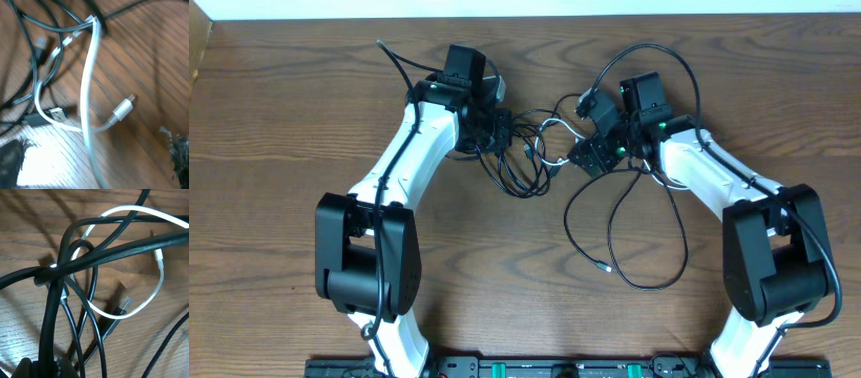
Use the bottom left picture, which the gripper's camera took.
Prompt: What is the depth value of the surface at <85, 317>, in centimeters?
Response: Approx. 20.0 centimeters

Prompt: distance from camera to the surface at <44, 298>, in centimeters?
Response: Approx. 17.9 centimeters

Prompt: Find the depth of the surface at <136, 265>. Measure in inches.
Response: Approx. 8.8 inches

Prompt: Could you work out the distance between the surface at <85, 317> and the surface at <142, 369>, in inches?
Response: Approx. 4.0 inches

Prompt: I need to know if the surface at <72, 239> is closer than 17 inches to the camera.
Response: Yes

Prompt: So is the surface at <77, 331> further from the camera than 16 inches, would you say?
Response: No

